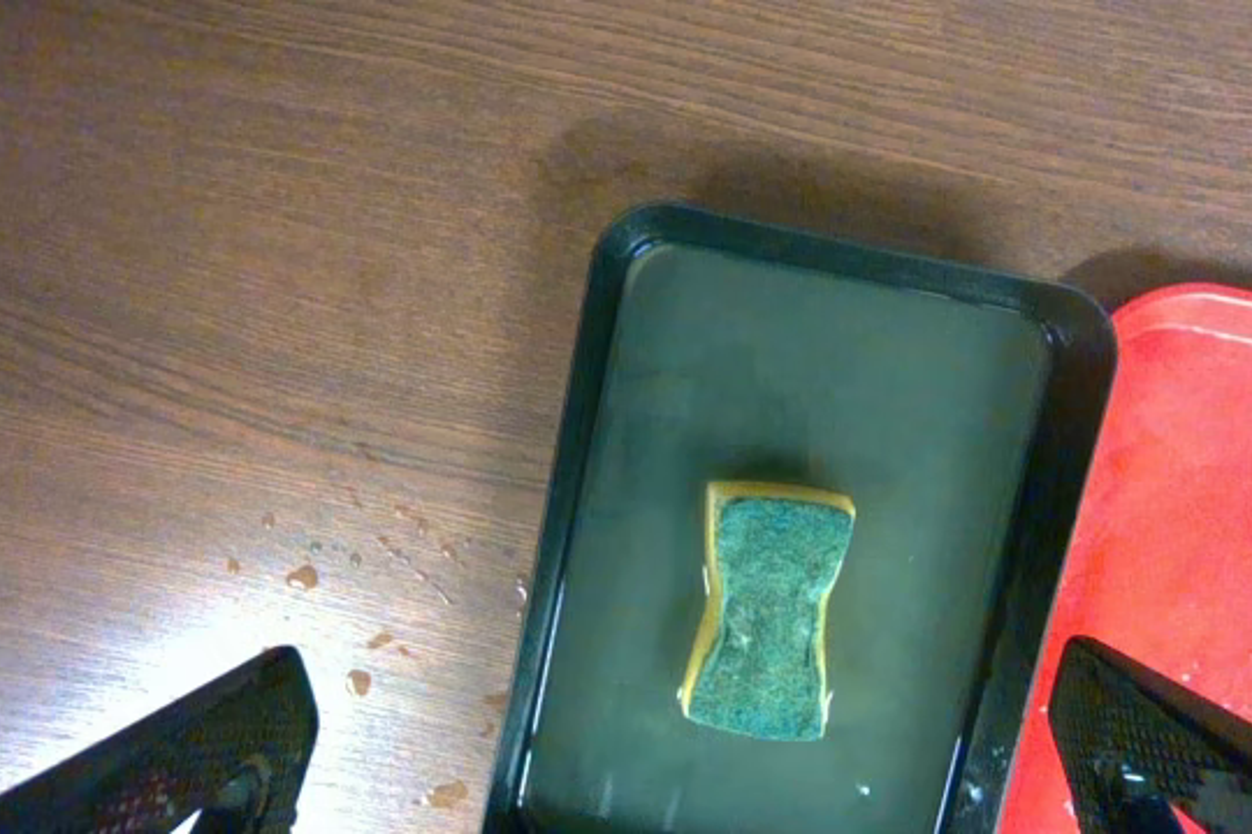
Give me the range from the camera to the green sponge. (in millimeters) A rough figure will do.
283 mm
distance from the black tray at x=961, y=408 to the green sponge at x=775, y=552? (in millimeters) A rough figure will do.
96 mm
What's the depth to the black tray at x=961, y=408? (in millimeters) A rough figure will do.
303 mm
